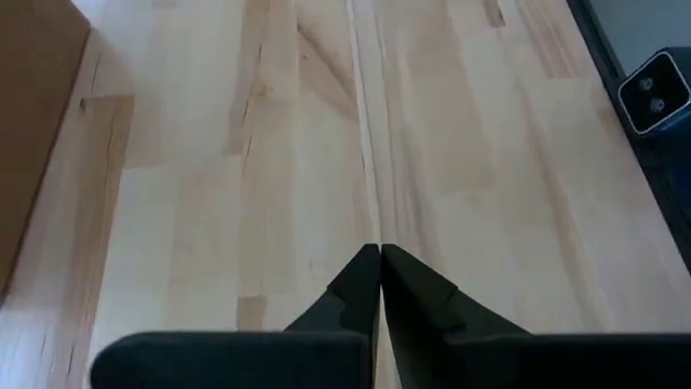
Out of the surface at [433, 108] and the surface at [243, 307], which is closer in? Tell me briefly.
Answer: The surface at [243, 307] is in front.
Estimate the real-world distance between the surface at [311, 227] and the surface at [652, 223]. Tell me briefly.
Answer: 23.8 centimeters
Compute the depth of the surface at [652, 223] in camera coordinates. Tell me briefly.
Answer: I'd say 24.1 centimeters.
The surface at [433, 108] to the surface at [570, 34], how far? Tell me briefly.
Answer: It's about 15.3 centimeters.
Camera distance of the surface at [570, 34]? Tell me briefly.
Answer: That's 30.9 centimeters.
